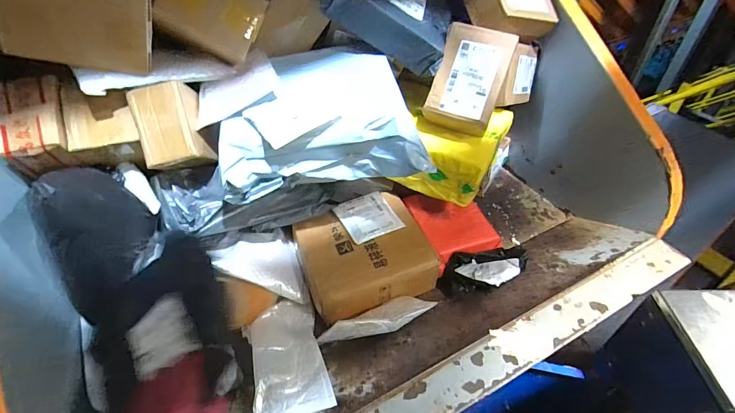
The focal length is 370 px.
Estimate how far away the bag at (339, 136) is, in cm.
63.0
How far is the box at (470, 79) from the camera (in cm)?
67.8
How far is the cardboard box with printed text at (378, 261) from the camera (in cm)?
74.0
